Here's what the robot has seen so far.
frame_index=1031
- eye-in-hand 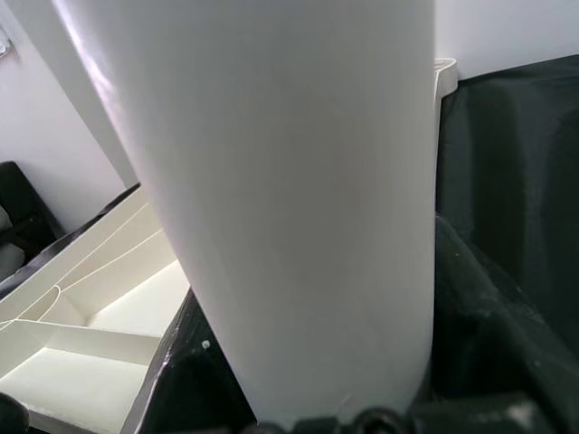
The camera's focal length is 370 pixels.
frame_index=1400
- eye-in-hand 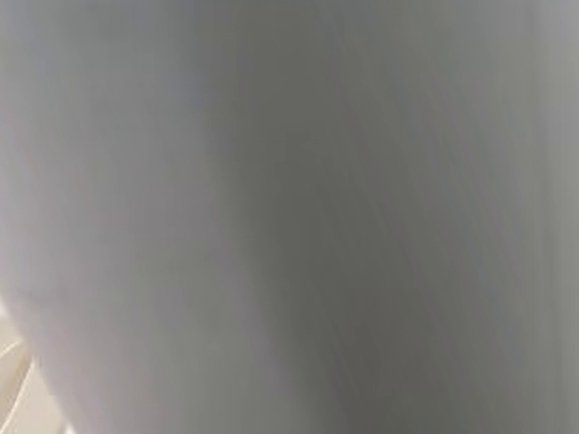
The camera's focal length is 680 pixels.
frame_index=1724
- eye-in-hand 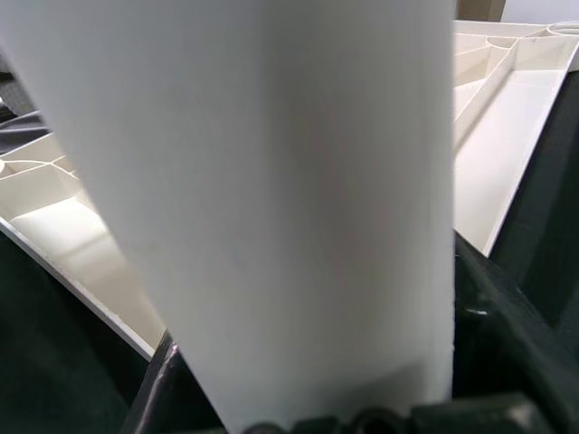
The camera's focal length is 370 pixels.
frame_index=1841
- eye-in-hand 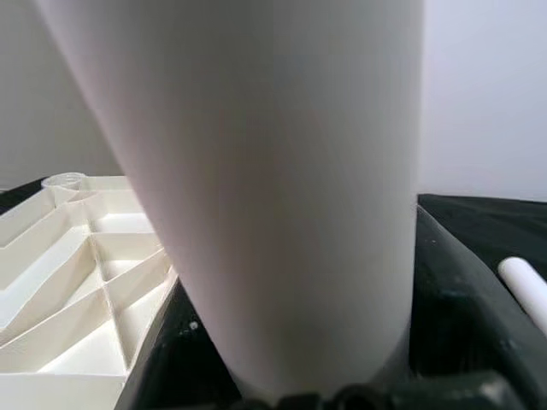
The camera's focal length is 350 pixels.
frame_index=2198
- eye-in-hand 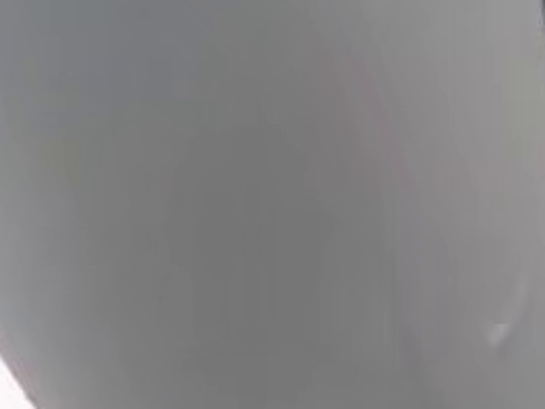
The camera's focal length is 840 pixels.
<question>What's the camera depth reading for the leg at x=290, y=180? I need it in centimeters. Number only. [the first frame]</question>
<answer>5.2</answer>
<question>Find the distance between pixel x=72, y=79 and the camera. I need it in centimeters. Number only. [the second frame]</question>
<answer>4.5</answer>
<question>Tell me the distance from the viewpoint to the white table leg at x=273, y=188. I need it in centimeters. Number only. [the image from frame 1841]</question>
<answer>4.8</answer>
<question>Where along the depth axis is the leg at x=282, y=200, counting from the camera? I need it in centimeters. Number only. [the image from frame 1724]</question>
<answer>5.0</answer>
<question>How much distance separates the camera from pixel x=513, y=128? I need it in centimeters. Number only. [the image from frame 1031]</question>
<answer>41.2</answer>
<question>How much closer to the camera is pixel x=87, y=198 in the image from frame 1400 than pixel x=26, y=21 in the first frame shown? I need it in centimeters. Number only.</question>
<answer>87.4</answer>
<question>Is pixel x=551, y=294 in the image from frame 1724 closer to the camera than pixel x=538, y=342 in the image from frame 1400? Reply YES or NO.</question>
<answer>NO</answer>
